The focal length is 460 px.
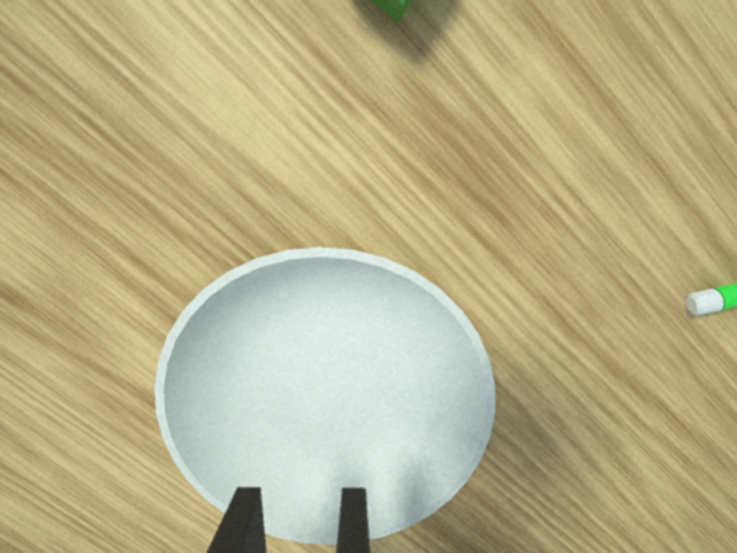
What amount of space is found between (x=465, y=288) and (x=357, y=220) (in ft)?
0.158

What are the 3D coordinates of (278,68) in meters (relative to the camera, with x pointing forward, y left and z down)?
(0.151, 0.030, -0.068)

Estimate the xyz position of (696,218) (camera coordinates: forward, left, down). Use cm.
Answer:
(16.7, -11.8, -2.1)

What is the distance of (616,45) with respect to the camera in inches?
5.89

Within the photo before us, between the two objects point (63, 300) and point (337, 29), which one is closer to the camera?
point (337, 29)

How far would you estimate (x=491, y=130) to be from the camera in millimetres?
157

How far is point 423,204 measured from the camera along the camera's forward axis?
6.48 inches

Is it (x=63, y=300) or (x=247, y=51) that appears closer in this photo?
(x=247, y=51)

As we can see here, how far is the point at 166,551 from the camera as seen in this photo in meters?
0.211

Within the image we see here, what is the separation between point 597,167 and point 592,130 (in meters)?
0.013

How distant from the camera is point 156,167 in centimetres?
16.0

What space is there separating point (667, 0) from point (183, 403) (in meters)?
0.210

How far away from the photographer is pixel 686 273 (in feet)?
0.567

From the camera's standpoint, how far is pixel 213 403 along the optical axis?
0.177m

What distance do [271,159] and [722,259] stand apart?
0.553 ft

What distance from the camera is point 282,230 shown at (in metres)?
0.167

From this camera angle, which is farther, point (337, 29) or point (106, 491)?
point (106, 491)

